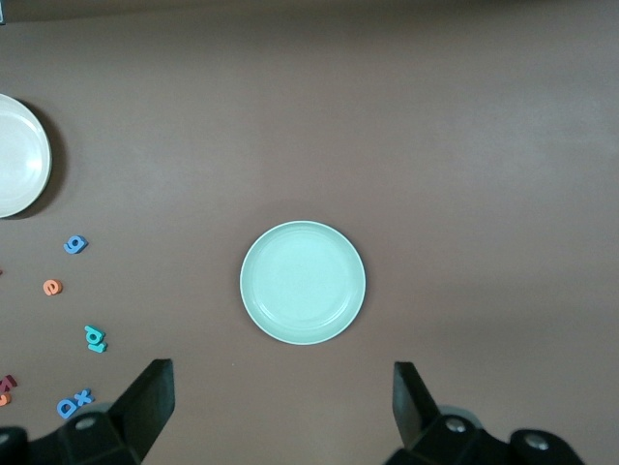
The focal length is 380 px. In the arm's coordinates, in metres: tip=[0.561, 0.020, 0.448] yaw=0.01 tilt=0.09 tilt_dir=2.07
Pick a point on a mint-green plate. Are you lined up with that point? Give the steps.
Mint-green plate: pixel (302, 271)
Going straight down, the gripper lands at: (314, 259)
Gap right in the picture ≈ -0.019 m
Gap up in the picture ≈ -0.019 m
Picture right, in the arm's axes = (cos(yaw), sin(yaw)) = (cos(0.01), sin(0.01)) = (1.000, 0.010)
Picture up, in the arm's axes = (-sin(yaw), cos(yaw)) = (-0.010, 1.000)
Move = gap right × picture right + gap up × picture up = -0.019 × (1.000, 0.010) + (-0.019) × (-0.010, 1.000) = (-0.019, -0.019) m
Goal = tip + move = (0.561, 0.020) + (-0.019, -0.019) = (0.542, 0.001) m
Length of the move = √((-0.019)² + (-0.019)²) = 0.027 m
Lined up (within 0.02 m)? 0.027 ≥ 0.02, so no
